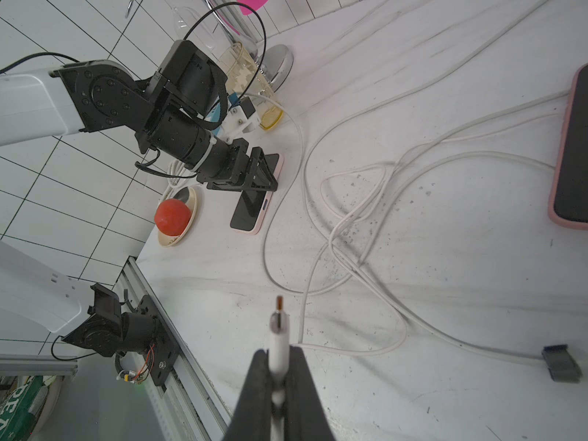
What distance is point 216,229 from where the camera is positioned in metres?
0.50

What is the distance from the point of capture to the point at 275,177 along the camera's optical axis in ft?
1.47

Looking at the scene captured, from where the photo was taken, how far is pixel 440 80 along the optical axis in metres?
0.34

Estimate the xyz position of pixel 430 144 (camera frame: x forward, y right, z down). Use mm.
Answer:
(311, 163, -86)

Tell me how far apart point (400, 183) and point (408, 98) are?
0.13 metres

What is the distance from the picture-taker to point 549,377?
19.1cm

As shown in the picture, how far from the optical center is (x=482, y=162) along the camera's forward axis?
0.27m

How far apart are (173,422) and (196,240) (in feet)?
0.97

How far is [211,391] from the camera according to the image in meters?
0.35

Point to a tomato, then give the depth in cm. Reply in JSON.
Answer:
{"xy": [172, 217], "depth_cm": 53.5}

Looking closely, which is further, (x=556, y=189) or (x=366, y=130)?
(x=366, y=130)

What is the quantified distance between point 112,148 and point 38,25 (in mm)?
253

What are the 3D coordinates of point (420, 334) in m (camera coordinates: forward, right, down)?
(0.243, 0.119, 0.101)

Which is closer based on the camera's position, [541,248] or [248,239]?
[541,248]

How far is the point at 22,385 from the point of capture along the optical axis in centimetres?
58.4

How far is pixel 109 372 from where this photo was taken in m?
0.52

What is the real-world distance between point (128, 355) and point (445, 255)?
1.981 feet
